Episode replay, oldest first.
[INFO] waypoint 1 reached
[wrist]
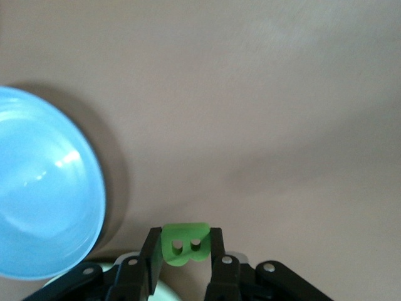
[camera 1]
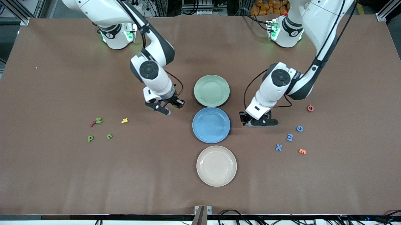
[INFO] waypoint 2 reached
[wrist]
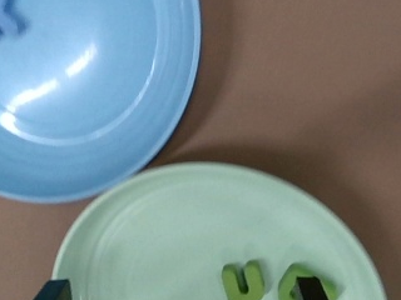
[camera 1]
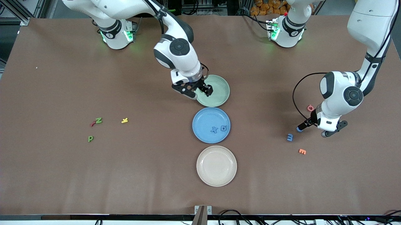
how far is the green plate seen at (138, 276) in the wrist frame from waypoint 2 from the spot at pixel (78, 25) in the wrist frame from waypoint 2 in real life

The distance is about 15.9 centimeters.

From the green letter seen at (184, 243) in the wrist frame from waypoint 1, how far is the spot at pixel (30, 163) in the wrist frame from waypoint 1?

The distance is about 20.1 centimeters.

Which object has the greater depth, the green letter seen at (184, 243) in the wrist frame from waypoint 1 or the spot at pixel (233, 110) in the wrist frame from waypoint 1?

The spot at pixel (233, 110) in the wrist frame from waypoint 1 sits farther back.

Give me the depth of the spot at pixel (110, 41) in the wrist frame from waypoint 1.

22.3 centimeters or so.

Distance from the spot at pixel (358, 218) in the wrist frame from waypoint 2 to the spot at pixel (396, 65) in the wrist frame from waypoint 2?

That's roughly 8.9 centimeters.

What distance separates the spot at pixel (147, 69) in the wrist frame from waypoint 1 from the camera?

Its depth is about 22.5 centimeters.

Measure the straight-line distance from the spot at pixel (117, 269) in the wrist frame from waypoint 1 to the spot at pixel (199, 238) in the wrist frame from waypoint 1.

Looks like 5.2 centimeters.

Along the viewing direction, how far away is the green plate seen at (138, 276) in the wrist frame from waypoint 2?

31.3 centimeters.

